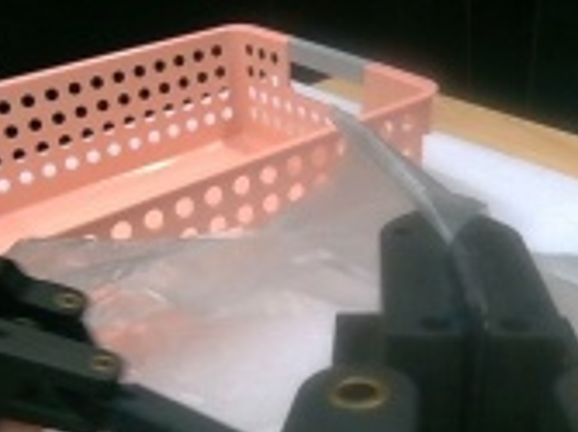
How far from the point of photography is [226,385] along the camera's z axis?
0.316 meters

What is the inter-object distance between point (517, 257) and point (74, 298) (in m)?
0.130

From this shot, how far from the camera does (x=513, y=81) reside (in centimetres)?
145.3

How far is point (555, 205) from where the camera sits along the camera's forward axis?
0.446m

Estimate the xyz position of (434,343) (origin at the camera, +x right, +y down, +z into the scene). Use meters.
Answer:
(0.015, 0.013, 0.078)

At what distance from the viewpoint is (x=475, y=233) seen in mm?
100

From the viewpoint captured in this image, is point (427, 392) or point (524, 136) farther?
point (524, 136)

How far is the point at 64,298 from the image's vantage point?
0.191 metres

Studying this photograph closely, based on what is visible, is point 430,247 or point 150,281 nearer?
point 430,247

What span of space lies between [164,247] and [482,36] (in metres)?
1.275

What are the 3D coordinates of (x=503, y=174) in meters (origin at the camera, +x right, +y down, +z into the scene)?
(0.144, -0.028, 0.491)

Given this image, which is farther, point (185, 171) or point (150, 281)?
point (185, 171)

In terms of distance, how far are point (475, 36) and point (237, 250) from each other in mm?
1261

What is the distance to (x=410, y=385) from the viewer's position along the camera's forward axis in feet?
0.234

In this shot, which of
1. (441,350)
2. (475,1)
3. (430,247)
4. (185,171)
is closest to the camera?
(441,350)

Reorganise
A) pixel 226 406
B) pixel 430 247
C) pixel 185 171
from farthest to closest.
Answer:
pixel 185 171, pixel 226 406, pixel 430 247

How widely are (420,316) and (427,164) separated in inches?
17.58

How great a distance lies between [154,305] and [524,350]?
273 mm

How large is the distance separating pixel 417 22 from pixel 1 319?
143.8 cm

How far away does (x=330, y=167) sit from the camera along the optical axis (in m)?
0.385

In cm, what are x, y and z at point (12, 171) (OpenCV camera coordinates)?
(-17.2, -2.8, 50.2)

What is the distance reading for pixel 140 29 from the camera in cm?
128.1

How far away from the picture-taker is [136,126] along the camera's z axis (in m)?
0.540
